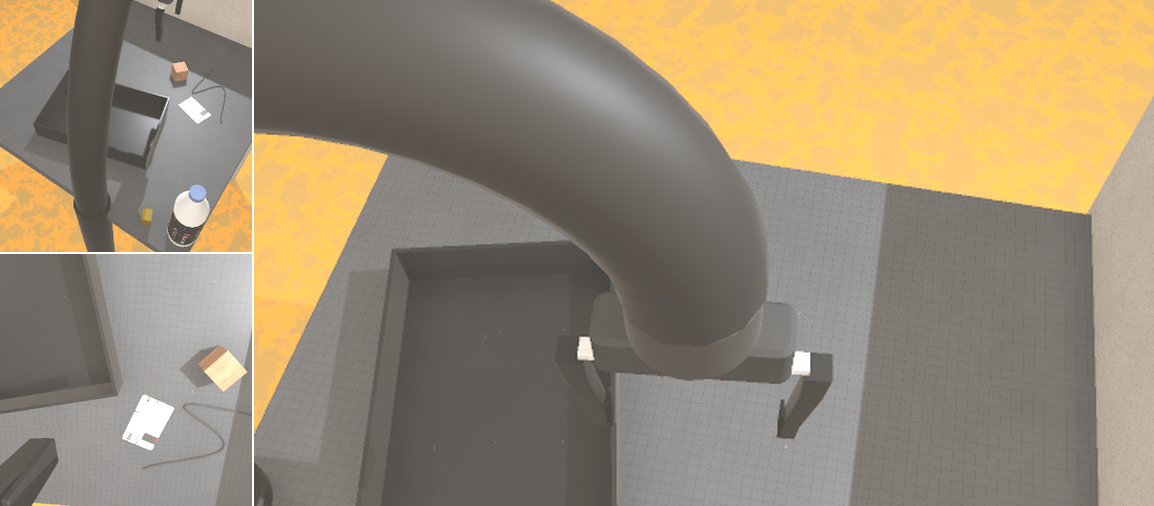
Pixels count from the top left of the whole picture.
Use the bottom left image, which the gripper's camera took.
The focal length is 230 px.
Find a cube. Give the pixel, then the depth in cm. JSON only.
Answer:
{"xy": [222, 367], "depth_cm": 28.3}

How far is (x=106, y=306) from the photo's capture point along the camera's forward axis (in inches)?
12.35

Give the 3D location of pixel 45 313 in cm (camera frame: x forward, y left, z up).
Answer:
(32.6, 11.0, 9.3)

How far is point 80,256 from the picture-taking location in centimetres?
29.8

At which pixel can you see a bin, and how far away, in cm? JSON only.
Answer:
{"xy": [5, 290], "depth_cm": 32.3}

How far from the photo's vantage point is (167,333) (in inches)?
12.49

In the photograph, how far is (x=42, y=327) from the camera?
1.092 feet

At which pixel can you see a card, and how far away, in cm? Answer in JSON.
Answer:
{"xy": [147, 422], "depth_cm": 36.3}

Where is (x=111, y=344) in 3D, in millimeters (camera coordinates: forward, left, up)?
(307, 18, 48)

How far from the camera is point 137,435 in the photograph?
373 mm

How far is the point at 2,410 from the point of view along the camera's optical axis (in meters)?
0.325

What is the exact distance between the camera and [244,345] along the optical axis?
0.309 m

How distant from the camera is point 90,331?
326 mm
